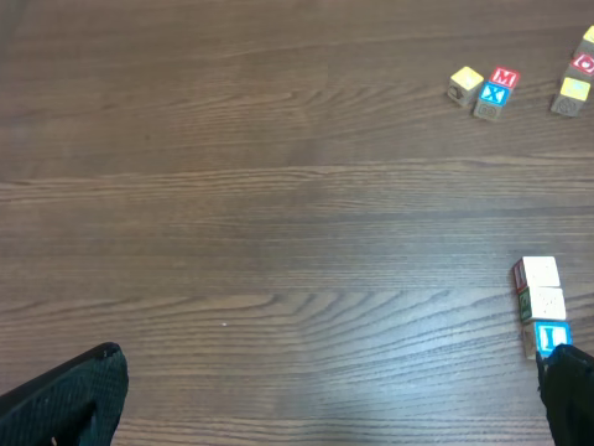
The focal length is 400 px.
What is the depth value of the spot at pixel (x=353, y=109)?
52.2 cm

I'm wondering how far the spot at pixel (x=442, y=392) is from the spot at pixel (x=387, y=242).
15.9 cm

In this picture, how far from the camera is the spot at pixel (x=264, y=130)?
52.7 cm

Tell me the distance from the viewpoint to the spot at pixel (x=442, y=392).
36.6 cm

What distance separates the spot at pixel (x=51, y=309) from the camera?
46.2 cm

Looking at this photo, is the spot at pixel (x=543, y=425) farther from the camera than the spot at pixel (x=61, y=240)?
No

